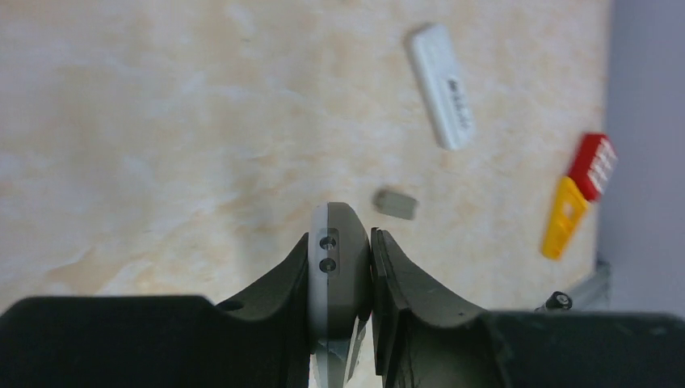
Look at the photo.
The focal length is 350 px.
Depth estimate for the spot at (628,58), please. Measure in cm. No need to be exact. Format: JSON
=> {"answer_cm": 63}
What's the distance from my viewpoint to the grey remote control @ (339,276), in cm? No need to be exact. Format: JSON
=> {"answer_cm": 11}
Compare the depth of the spot at (397,115) and the spot at (484,200); which is closer to the camera? Format: JSON
=> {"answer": "spot at (397,115)"}
Determine the additional camera distance of the spot at (19,47) over the spot at (443,326). Measure in cm. No need to be exact. Format: JSON
=> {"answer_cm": 15}
Find the depth of the spot at (529,69). Measure in cm. No need to be exact. Format: JSON
=> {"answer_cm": 48}
